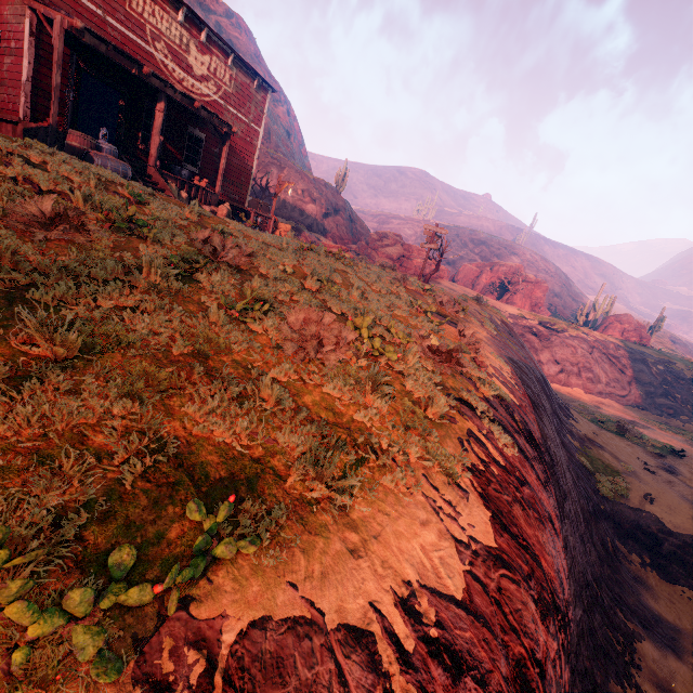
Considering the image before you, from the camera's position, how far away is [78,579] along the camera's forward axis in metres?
2.04

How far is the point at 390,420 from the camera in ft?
15.9

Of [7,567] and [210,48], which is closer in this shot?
[7,567]

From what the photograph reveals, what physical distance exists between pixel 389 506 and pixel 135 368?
2957mm

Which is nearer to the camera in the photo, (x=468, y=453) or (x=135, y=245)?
(x=468, y=453)

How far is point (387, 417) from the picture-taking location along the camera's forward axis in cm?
499

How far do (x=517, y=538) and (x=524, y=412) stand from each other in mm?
4995

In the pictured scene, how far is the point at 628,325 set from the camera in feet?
131

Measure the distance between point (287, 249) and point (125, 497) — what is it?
899 cm

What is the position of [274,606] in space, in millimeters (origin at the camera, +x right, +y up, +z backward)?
(-494, -1788, -2379)

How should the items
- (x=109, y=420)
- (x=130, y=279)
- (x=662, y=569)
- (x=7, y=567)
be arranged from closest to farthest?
(x=7, y=567)
(x=109, y=420)
(x=130, y=279)
(x=662, y=569)

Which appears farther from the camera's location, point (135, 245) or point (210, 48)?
point (210, 48)

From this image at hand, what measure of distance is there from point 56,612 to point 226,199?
759 inches

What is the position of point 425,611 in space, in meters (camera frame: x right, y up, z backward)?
(0.65, -2.21, -2.89)

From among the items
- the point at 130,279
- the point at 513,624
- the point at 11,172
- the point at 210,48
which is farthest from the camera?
the point at 210,48

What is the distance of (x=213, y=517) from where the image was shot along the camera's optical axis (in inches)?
100

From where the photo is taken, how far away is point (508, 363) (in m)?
12.4

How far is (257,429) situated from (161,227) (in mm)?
5819

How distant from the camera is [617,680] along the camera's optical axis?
23.9 feet

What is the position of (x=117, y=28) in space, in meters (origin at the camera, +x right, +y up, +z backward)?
(-7.77, 10.78, -11.76)

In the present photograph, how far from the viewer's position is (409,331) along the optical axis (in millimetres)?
8781

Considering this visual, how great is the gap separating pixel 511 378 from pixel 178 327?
30.7 ft

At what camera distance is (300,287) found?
26.8ft
